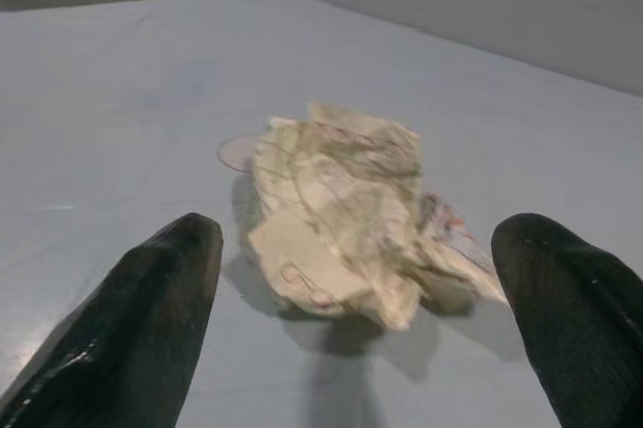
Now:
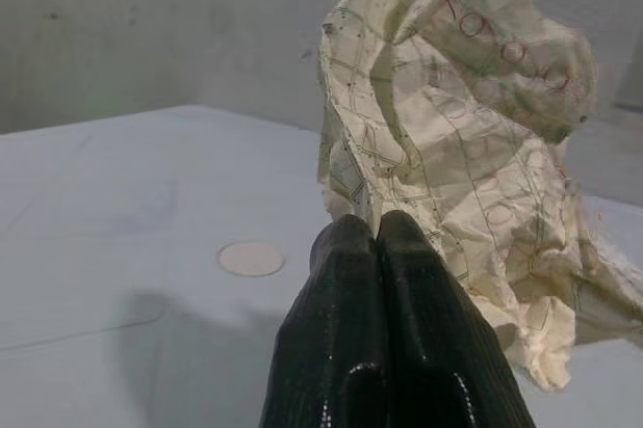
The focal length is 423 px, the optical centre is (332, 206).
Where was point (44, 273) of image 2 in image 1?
[92, 142]
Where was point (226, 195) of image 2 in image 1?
[285, 84]
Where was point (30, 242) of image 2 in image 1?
[88, 111]
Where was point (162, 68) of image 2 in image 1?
out of view
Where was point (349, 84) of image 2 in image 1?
moved
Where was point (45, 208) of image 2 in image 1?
[108, 79]
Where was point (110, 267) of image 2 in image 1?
[153, 144]
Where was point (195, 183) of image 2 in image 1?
[257, 68]
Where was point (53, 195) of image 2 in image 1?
[119, 67]
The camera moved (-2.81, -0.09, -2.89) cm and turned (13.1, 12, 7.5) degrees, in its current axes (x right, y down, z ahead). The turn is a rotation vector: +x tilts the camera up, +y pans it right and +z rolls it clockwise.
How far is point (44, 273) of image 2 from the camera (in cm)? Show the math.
Match in image 1: (92, 142)
Lens distortion: small
Without the rotation = (92, 142) rotated by (-13.1, -12, -7.5) degrees = (-44, 280)
Shift in x = -44 - 44 = -88 px
Pixels from centre = -44 - 332 = -376 px
Depth = (focal length * move right - pixels from centre * move ahead) / shift = (423 * (-2.81) - (-376) * (-2.89)) / (-88) = (-1188.63 - 1086.64) / (-88) = -2275.27 / (-88) = 25.9 cm
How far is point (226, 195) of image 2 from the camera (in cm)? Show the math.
Match in image 1: (285, 84)
Lens distortion: small
Without the rotation = (285, 84) rotated by (-13.1, -12, -7.5) degrees = (186, 194)
Shift in x = 186 - 226 = -40 px
Pixels from centre = 186 - 332 = -146 px
Depth = (focal length * move right - pixels from centre * move ahead) / shift = (423 * (-2.81) - (-146) * (-2.89)) / (-40) = (-1188.63 - 421.94) / (-40) = -1610.57 / (-40) = 40.3 cm
